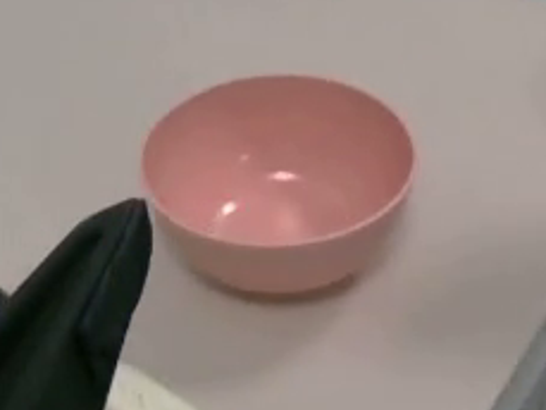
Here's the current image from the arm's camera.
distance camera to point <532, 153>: 52.4cm
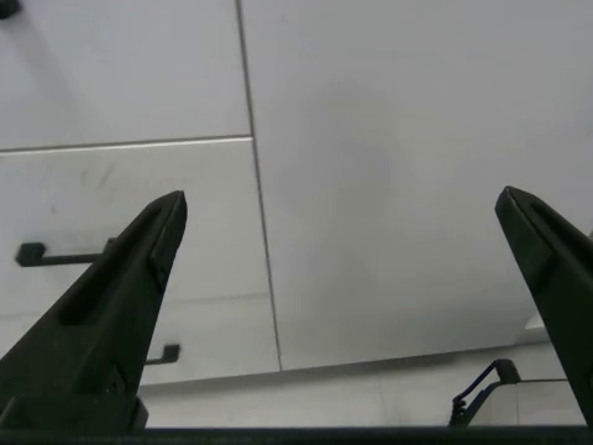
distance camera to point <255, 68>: 29.6cm
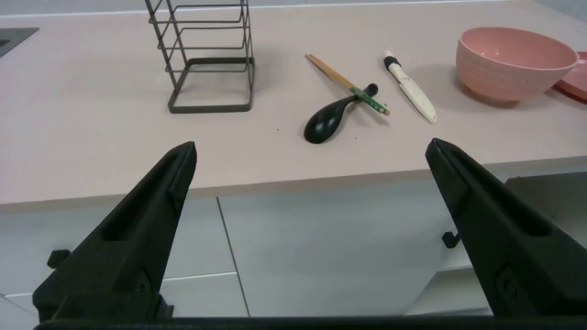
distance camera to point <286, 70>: 51.1cm
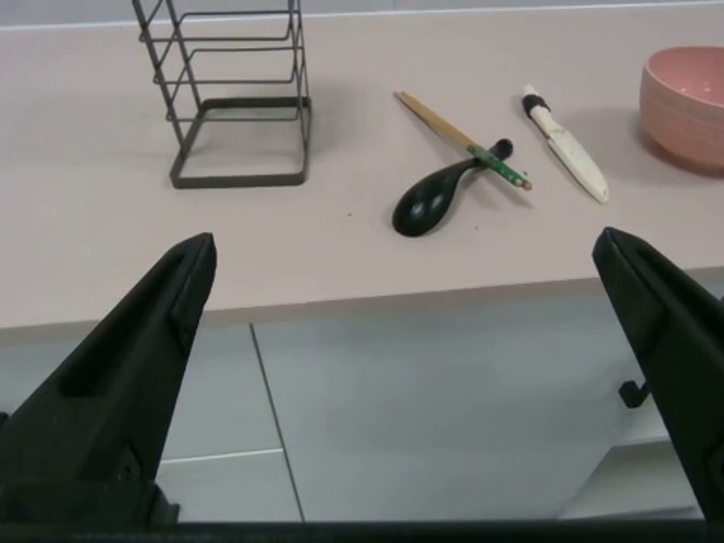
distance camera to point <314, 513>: 62.6cm
